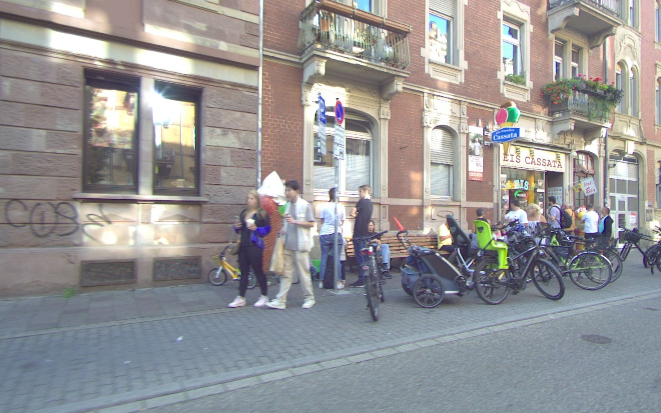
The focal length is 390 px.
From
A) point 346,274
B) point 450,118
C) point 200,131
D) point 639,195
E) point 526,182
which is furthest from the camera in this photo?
point 639,195

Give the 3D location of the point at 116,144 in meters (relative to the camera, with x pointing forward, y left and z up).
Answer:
(6.75, 3.73, 1.04)

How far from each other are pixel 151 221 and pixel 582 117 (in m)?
13.6

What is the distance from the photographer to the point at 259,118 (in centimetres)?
783

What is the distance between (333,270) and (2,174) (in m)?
5.26

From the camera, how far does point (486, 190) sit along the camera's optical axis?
11.5m

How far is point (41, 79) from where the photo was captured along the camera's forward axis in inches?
234

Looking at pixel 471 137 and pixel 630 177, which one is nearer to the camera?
pixel 471 137

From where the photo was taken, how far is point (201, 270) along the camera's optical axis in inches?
278

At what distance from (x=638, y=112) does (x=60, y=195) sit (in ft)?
68.8

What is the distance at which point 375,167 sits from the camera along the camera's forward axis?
9.47 meters

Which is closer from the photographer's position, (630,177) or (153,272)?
(153,272)

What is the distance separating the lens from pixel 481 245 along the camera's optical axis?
6235 mm

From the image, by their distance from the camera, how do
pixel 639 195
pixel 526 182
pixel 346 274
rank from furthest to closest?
pixel 639 195 > pixel 526 182 > pixel 346 274

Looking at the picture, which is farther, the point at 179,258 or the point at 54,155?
the point at 179,258

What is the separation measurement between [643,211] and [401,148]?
1387 centimetres

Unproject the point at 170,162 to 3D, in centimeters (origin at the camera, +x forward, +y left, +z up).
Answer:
(1293, 536, 142)

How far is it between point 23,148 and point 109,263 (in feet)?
6.88

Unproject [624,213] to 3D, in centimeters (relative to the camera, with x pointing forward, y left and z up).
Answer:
(1645, -1246, -27)

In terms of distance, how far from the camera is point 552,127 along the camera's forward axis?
1313cm

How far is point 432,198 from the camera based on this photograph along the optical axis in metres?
10.4

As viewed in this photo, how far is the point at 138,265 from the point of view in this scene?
6513 millimetres

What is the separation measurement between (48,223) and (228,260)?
2891mm
